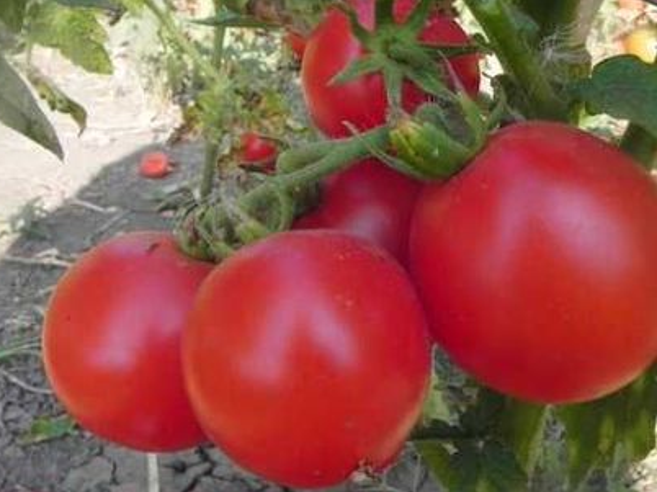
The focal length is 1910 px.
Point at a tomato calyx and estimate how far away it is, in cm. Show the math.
Position in the image: (442, 138)
Opposite edges: (388, 162), (504, 107)
Apparent size = √((504 − 388)² + (162 − 107)²) = 128 px
Physical size ≈ 3.3 cm
Depth = focal length × physical size ÷ apparent size = 1910 × 3.3 ÷ 128 = 49.2 cm
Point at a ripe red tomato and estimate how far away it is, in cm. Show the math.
Position in the image: (548, 263)
Opposite edges: (466, 169), (643, 368)
Apparent size = √((643 − 466)² + (368 − 169)²) = 266 px
Physical size ≈ 6.6 cm
Depth = focal length × physical size ÷ apparent size = 1910 × 6.6 ÷ 266 = 47.4 cm
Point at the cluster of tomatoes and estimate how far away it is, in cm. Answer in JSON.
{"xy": [378, 291], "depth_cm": 47.4}
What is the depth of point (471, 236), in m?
0.474
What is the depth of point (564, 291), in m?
0.472
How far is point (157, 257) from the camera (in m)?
0.517
